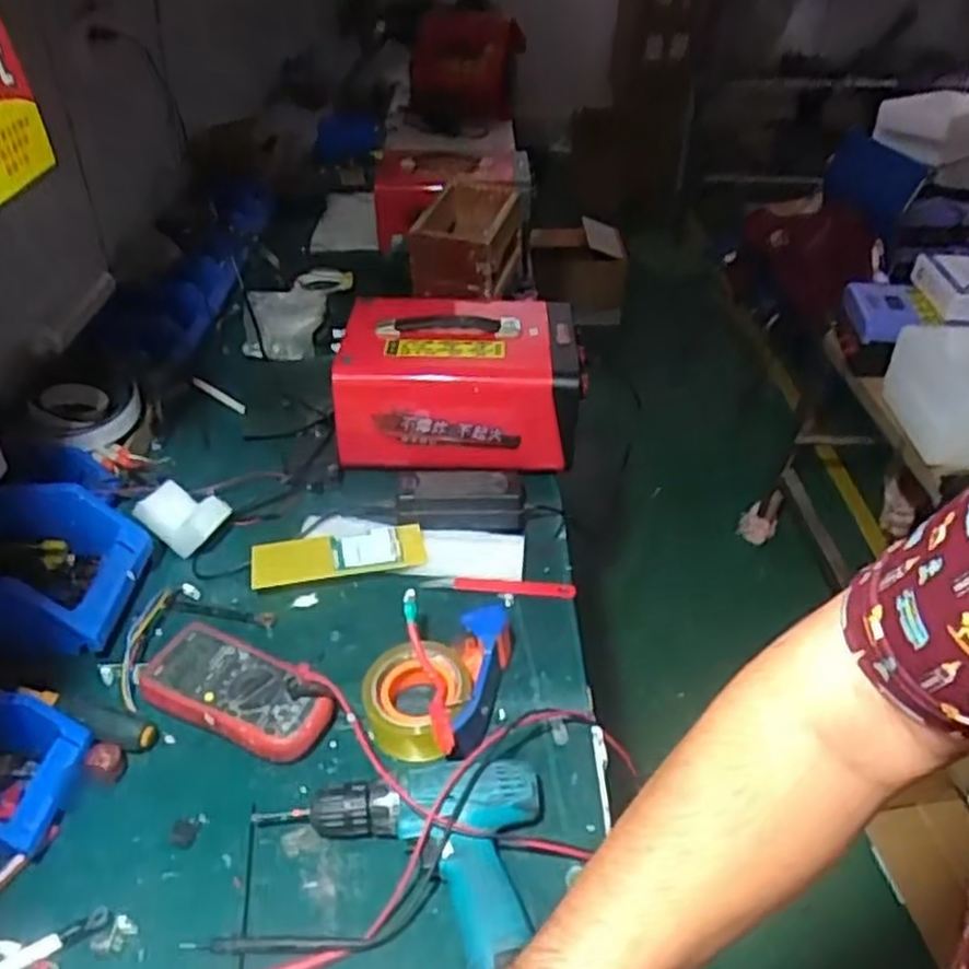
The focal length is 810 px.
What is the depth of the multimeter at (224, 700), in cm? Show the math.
Opposite edges: (155, 653), (324, 734)
Actual size ≈ 17.6 cm
Size in the image = √((324 − 155)² + (734 − 653)²) = 187 px
Distance = focal length × actual size ÷ size in the image = 810 × 17.6 ÷ 187 = 76.2 cm
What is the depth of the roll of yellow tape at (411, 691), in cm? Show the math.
Opposite edges: (424, 641), (424, 762)
Actual size ≈ 11.2 cm
Size in the image = 762 − 641 = 121 px
Distance = focal length × actual size ÷ size in the image = 810 × 11.2 ÷ 121 = 75.0 cm
